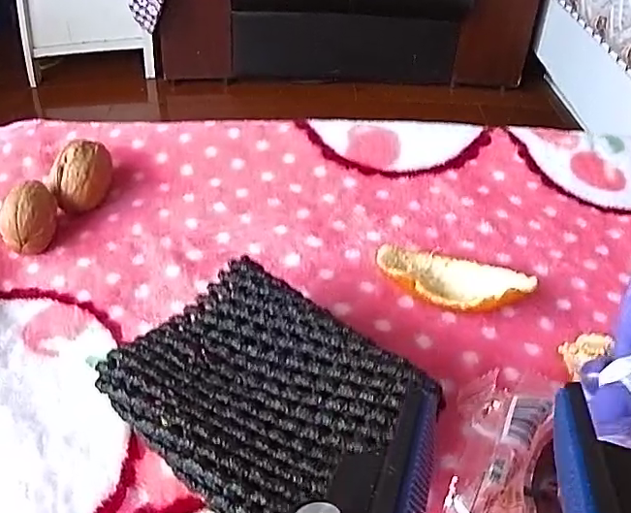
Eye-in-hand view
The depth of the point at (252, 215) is 29.7 centimeters.
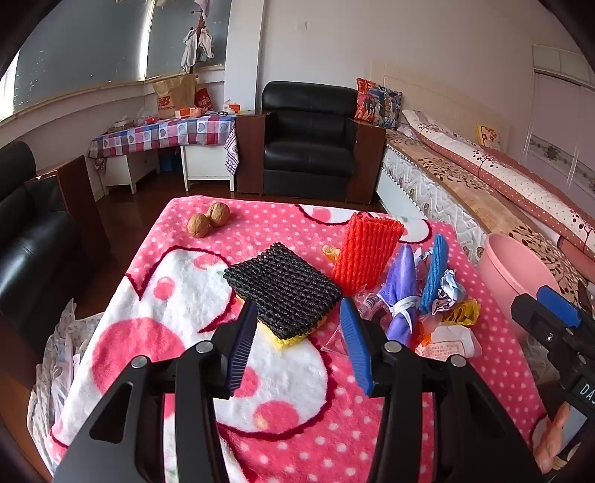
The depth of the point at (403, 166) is 106.5 centimeters.
